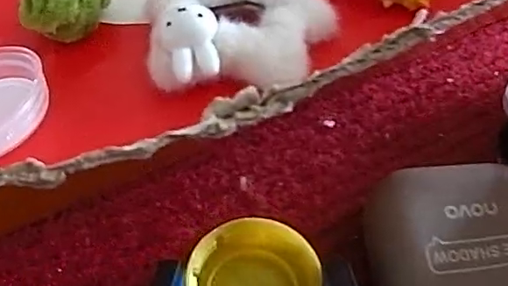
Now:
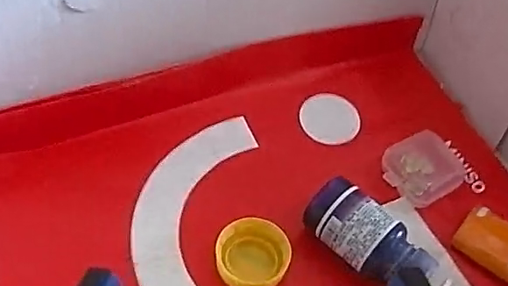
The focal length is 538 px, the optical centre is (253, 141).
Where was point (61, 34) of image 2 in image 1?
out of view
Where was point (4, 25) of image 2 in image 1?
out of view
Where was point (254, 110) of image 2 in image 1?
out of view
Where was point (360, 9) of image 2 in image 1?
out of view
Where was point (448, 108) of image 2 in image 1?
out of view
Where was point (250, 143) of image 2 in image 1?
out of view
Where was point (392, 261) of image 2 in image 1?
out of view
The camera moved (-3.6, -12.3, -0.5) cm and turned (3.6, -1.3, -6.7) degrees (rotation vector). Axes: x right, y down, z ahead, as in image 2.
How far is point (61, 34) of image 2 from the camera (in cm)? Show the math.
Same point in image 1: out of view, so can't triangulate
Estimated depth ≈ 21.9 cm
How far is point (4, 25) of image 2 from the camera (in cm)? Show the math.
Same point in image 1: out of view, so can't triangulate
Estimated depth ≈ 20.2 cm
